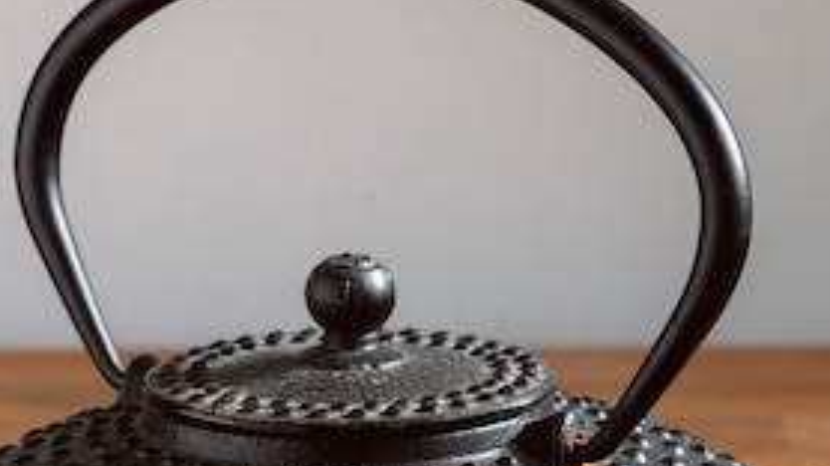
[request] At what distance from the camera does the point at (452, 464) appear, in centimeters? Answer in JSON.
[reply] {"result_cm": 65.3}
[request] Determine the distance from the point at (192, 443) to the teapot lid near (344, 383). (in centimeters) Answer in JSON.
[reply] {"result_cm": 3.2}
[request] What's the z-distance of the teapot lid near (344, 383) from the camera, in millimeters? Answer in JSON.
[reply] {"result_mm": 668}
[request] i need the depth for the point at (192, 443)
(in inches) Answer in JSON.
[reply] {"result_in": 26.3}
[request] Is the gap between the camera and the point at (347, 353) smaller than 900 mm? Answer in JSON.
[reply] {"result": true}
